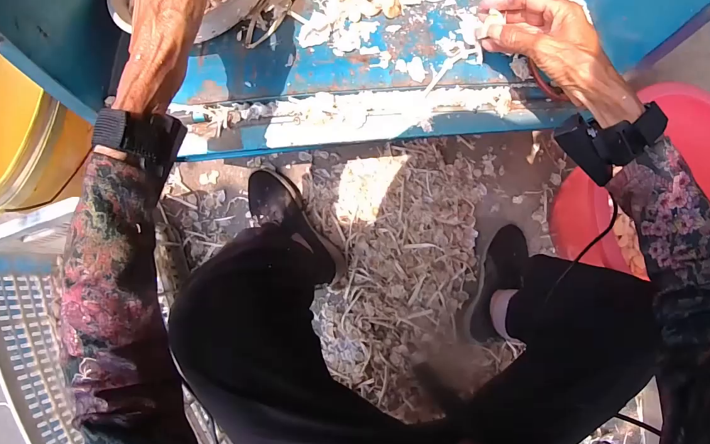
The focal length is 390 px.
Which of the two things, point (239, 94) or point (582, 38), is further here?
point (239, 94)

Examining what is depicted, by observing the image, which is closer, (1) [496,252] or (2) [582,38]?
(2) [582,38]

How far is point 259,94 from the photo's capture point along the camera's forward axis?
0.365 m

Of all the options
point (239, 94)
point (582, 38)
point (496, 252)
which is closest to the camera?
point (582, 38)

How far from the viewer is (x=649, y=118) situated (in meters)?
0.225

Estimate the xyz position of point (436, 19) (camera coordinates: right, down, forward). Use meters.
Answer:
(0.084, -0.223, 0.379)

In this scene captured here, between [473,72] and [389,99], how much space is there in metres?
0.094

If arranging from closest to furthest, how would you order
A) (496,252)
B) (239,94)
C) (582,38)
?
(582,38) → (239,94) → (496,252)

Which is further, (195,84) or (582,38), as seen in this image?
(195,84)

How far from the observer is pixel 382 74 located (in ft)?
1.201

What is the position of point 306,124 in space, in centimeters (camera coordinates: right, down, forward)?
(-4.9, -9.3, 37.4)

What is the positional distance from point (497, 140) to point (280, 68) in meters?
0.536

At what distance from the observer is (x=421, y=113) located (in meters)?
0.376

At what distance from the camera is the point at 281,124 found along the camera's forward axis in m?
0.377

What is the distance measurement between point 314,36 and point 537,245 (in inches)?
23.14

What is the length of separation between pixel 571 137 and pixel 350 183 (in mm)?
473

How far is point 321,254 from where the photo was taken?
65.4cm

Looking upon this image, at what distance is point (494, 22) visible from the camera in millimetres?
295

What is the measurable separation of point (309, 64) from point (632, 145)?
308mm

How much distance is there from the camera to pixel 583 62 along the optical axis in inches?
9.32

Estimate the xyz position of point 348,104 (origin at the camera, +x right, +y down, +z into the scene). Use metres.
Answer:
(-0.008, -0.114, 0.370)

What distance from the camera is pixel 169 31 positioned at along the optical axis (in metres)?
0.192

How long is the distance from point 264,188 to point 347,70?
14.05 inches
